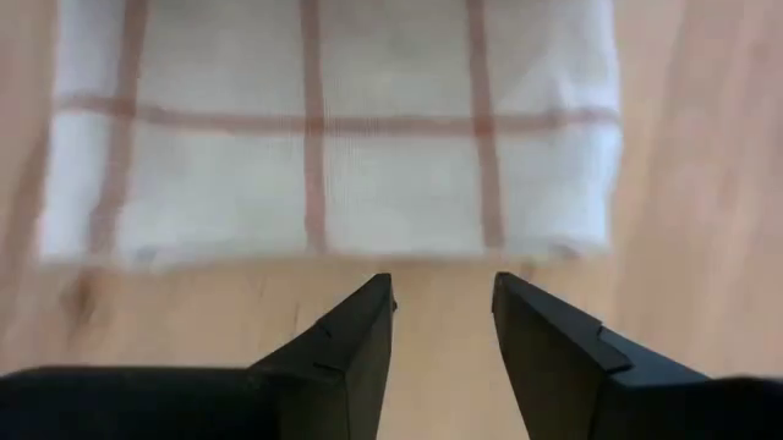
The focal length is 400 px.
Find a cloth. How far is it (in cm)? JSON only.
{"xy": [365, 127], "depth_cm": 14.7}
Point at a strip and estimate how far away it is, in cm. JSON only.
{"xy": [104, 218], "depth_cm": 14.0}
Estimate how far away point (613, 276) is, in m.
0.153
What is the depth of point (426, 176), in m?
0.149
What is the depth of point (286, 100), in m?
0.145
